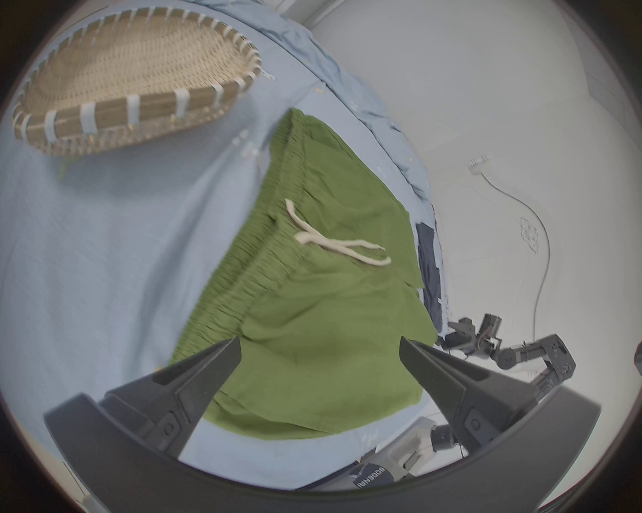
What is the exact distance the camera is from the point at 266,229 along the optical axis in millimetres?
155

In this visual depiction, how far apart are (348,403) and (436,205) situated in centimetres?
135.4

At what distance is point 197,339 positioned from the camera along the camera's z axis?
10.1 centimetres

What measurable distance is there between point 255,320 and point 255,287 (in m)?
0.03

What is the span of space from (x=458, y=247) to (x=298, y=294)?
3.702 feet

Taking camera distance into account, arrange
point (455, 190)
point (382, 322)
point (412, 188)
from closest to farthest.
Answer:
point (382, 322)
point (412, 188)
point (455, 190)

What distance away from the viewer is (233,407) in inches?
3.73

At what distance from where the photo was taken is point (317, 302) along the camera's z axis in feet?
0.59

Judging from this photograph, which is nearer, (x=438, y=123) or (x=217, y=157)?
(x=217, y=157)

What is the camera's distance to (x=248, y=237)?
147 mm

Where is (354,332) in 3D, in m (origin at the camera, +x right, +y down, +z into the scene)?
(0.041, 0.093, 0.202)

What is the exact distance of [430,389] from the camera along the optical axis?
58mm

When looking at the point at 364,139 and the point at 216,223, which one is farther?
the point at 364,139

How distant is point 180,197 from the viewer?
0.382 ft

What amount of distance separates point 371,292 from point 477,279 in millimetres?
921

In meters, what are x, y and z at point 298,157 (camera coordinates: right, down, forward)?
(-0.026, -0.118, 0.187)

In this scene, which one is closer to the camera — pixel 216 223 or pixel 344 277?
pixel 216 223

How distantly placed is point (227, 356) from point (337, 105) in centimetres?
61.3

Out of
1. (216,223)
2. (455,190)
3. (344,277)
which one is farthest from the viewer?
(455,190)

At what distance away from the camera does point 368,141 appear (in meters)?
0.50

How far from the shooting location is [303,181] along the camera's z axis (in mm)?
185

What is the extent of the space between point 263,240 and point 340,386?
17.9 centimetres

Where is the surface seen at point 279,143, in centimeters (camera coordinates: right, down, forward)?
(-5.3, -14.5, 19.4)
